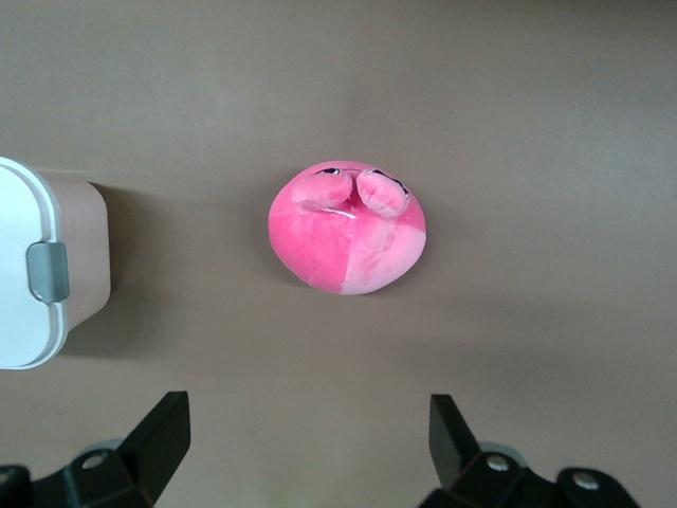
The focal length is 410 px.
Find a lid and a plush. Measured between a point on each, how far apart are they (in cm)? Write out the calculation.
Lid: pixel (34, 264), depth ≈ 42.9 cm
Plush: pixel (346, 227), depth ≈ 42.9 cm
Offset in the image plane ≈ 33.3 cm
Depth offset = 42.9 - 42.9 = 0.0 cm
Straight-line distance = sqrt(offset in the image plane^2 + depth offset^2) = sqrt(33.3^2 + 0.0^2) = 33.3 cm
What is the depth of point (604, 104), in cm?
53.0
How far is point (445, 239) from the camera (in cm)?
56.9
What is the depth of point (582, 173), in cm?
54.6
